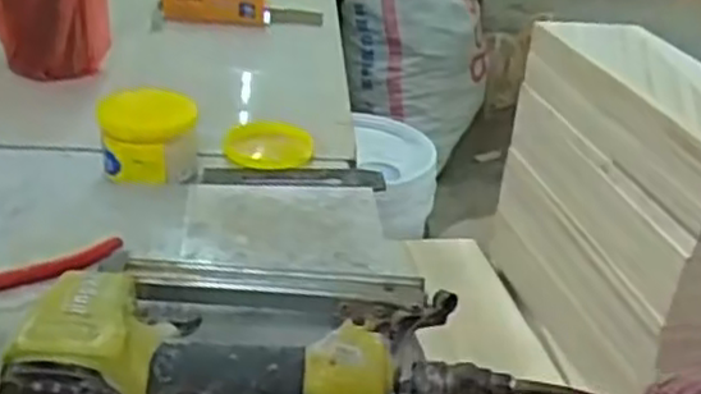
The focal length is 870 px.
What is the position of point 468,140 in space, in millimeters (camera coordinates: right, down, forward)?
(329, -158, 2405)

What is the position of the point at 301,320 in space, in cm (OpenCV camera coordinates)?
(-3.1, 7.9, 55.4)

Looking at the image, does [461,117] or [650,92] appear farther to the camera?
[461,117]

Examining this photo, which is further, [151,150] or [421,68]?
[421,68]

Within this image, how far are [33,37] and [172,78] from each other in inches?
10.18

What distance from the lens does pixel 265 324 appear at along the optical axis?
1.824ft

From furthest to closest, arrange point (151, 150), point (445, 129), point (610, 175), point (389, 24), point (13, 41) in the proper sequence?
point (445, 129), point (389, 24), point (13, 41), point (151, 150), point (610, 175)

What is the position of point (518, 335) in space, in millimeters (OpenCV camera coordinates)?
(137, 113, 696)

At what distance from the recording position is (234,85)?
3.654 feet

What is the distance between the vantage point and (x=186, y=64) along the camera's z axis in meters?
1.105

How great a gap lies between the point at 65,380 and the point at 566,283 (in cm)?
38.4

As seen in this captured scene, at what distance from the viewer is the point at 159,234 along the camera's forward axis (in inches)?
25.91

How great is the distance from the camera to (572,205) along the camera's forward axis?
65.1cm

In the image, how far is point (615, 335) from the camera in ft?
1.929

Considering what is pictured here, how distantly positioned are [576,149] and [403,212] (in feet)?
2.661

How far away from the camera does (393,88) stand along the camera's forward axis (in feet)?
7.000

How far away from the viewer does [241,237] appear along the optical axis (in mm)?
647

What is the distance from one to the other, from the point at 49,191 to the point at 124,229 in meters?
0.083

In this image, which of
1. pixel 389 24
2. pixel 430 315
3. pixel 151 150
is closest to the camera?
pixel 430 315

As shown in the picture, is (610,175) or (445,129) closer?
(610,175)

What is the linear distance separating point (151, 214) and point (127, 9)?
469 mm

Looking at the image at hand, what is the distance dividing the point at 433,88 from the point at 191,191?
151.9cm

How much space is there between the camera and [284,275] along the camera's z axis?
0.557m
